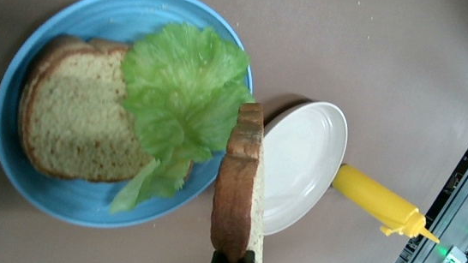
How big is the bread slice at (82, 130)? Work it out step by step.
Real size: about 11.0 cm
Edges: (62, 36), (93, 181)
Size in pixels = sqrt((93 - 62)^2 + (181 - 36)^2) = 148 px
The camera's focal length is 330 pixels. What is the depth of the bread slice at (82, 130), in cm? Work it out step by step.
Depth = focal length * real size / size in pixels = 330 * 11.0 / 148 = 24.5 cm
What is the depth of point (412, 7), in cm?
49.9
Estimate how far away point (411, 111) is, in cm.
69.3
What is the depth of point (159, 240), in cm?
38.0
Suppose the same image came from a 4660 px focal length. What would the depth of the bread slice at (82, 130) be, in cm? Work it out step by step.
Depth = focal length * real size / size in pixels = 4660 * 11.0 / 148 = 346.4 cm
